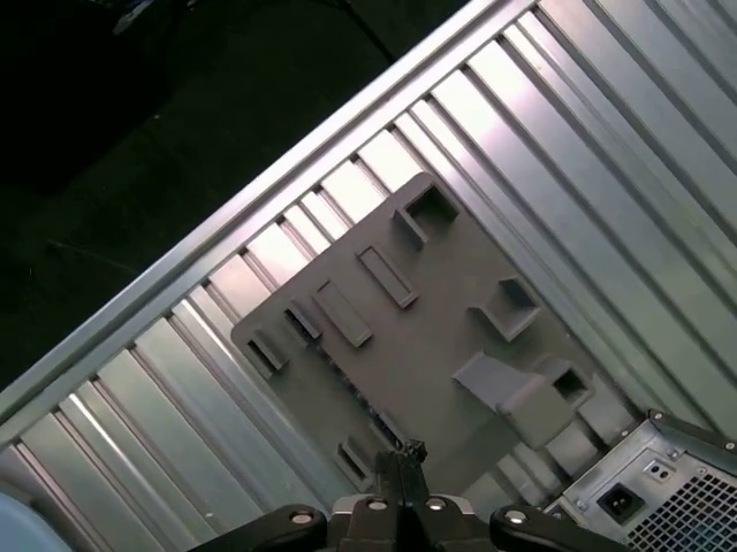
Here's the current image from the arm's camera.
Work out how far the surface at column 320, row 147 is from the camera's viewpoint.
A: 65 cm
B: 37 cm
B

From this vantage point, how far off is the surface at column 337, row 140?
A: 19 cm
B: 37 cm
B

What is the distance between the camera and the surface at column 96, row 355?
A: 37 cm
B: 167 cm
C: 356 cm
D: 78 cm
A

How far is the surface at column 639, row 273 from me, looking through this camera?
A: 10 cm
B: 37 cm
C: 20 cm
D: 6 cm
B

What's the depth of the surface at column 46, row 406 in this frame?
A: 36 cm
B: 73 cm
A

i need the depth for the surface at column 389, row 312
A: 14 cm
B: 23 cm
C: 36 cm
C

